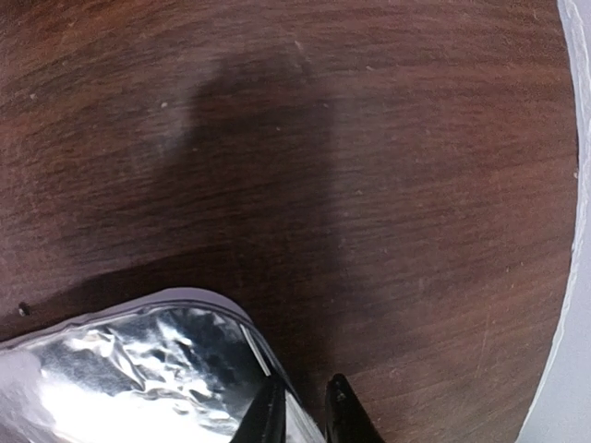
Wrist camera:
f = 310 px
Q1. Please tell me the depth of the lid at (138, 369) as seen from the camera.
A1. 82 millimetres.

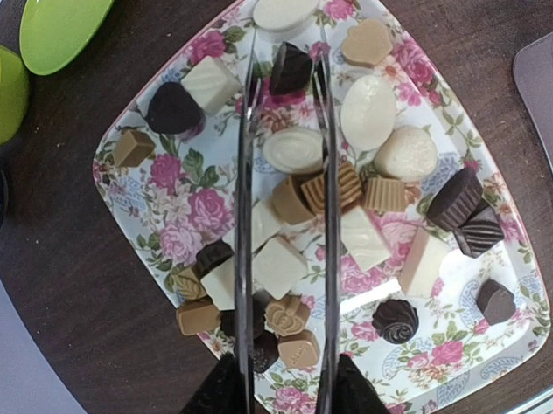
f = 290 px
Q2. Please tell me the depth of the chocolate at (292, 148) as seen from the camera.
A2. 151 millimetres.

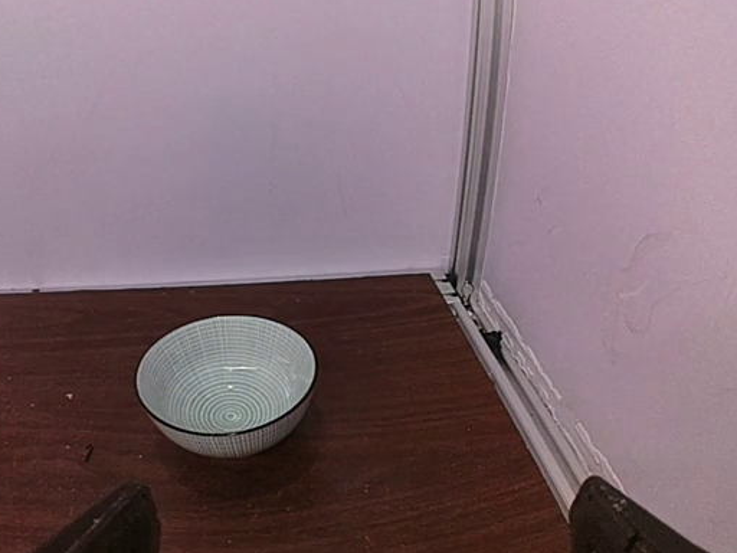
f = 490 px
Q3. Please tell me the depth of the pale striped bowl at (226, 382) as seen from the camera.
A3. 313 millimetres.

